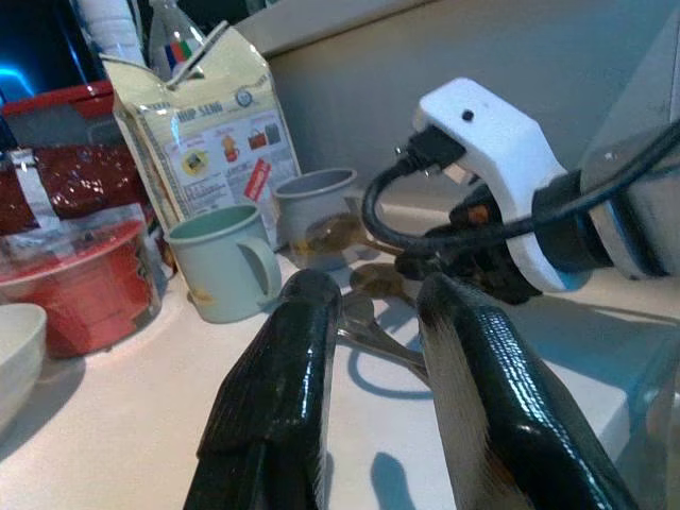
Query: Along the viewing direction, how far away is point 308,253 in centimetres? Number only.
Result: 40.8
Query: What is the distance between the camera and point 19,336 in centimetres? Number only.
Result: 30.9
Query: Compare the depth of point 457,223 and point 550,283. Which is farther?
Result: point 457,223
